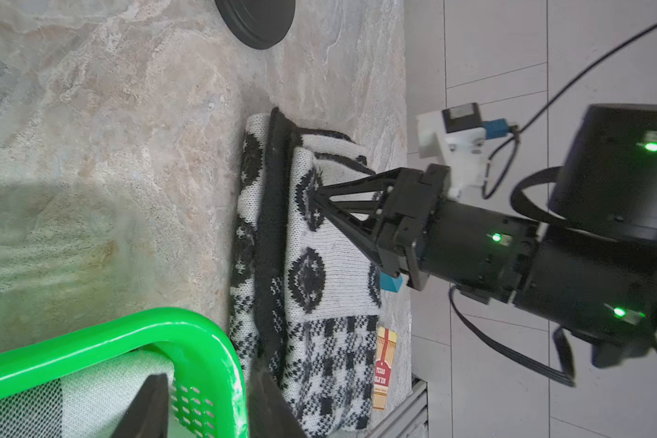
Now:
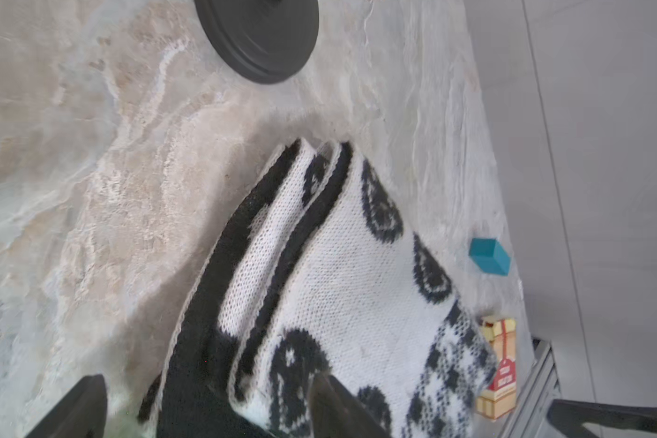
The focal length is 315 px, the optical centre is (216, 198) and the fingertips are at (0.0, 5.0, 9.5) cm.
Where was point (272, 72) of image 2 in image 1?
[255, 36]
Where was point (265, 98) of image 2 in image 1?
[241, 52]
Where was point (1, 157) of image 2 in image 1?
out of view
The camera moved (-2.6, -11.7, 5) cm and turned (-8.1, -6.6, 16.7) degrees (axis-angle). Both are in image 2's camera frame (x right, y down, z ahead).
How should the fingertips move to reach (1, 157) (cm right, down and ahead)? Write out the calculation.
Same point in image 1: out of view, so can't triangulate
Depth by eye ≈ 15.9 cm
Right of the camera ≈ -10.8 cm
Down from the camera ≈ -1.9 cm
From the fingertips = (right, down, depth) - fingertips = (-10.8, -1.9, 15.9) - (0.0, 5.0, 9.5) = (-10.8, -6.9, 6.4) cm
Between the fingers? no
